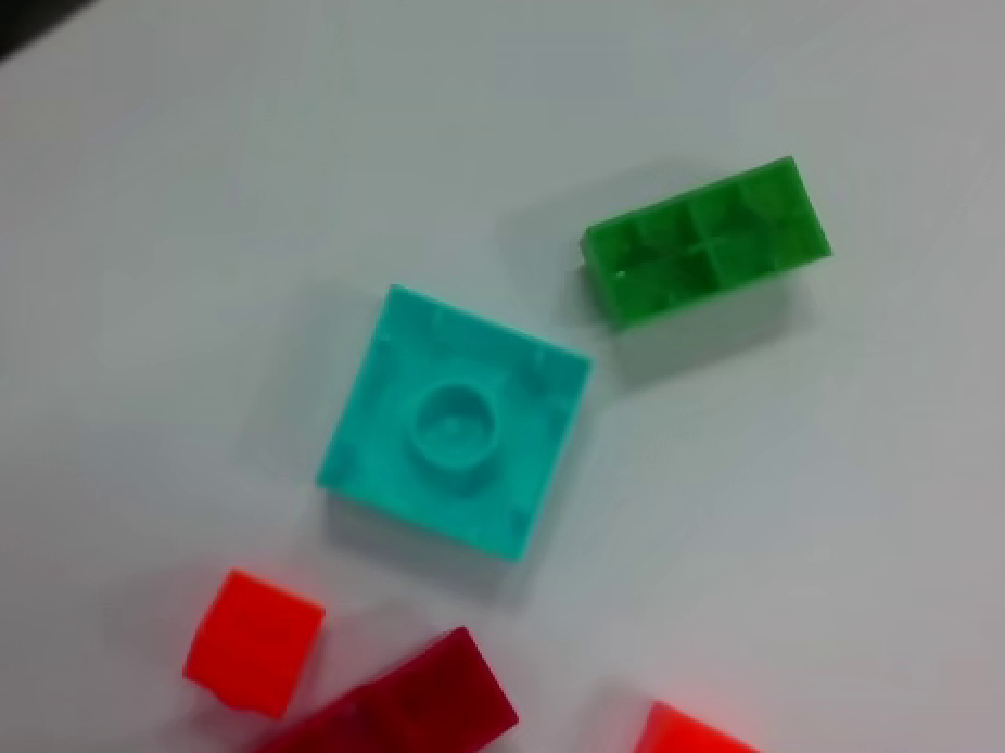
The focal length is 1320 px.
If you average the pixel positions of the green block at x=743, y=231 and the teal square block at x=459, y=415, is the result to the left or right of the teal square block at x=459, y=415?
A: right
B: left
A
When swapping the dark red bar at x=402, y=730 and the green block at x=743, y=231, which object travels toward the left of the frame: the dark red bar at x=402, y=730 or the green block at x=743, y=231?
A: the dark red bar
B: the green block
B
